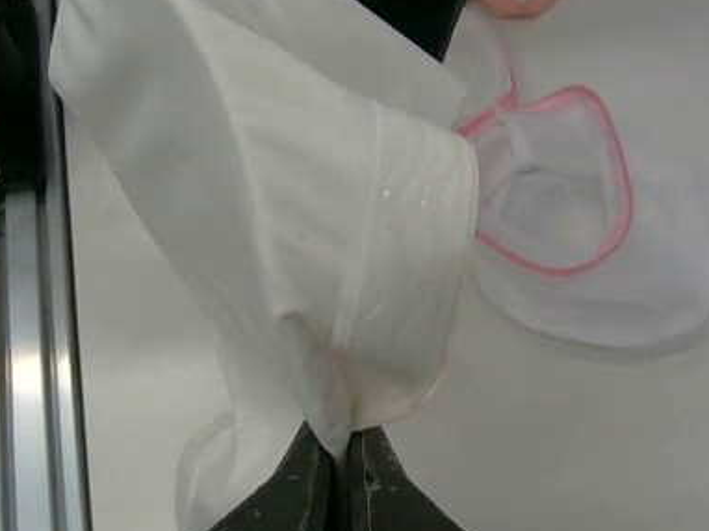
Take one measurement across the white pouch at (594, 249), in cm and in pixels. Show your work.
True span ≈ 18.4 cm
Opposite edges: (594, 93), (594, 344)
Span in pixels = 344 - 93 = 251 px
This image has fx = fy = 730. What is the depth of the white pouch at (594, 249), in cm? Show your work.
Depth = focal length · true span / span in pixels = 730 · 18.4 / 251 = 53.5 cm
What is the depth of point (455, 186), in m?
0.11
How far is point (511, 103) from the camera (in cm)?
56.8
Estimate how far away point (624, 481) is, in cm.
45.1
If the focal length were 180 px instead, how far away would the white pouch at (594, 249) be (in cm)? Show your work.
Depth = focal length · true span / span in pixels = 180 · 18.4 / 251 = 13.2 cm
